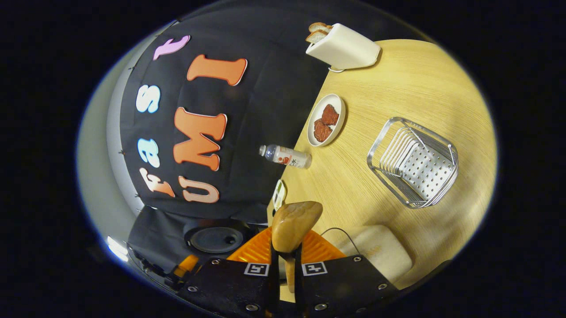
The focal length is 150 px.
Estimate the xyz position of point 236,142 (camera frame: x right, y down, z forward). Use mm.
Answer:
(-240, -116, 685)

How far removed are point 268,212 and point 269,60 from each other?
1.019 m

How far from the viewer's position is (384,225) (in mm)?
180

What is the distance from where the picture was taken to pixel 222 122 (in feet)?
2.014

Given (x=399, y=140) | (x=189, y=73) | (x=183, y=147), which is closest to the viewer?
(x=399, y=140)

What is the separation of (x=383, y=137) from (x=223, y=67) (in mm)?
667

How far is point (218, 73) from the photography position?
467 mm

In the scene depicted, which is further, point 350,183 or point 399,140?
point 350,183

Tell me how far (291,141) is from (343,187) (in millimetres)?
445

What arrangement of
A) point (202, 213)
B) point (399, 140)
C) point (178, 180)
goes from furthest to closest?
1. point (202, 213)
2. point (178, 180)
3. point (399, 140)

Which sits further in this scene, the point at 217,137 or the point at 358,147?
the point at 217,137

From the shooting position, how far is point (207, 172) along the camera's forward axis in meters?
0.759

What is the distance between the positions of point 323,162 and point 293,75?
1.494ft

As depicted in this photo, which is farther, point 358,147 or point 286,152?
point 286,152

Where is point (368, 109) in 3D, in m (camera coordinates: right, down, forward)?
(0.206, -0.146, 0.280)

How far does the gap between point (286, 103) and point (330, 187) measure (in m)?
0.462

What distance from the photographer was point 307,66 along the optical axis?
1.623 ft

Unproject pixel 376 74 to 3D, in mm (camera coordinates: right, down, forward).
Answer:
(240, -258, 236)

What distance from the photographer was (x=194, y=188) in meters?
0.822

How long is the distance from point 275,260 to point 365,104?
389 mm

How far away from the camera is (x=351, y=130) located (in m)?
0.339

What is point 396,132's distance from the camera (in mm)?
191

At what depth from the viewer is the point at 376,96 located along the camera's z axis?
251 millimetres
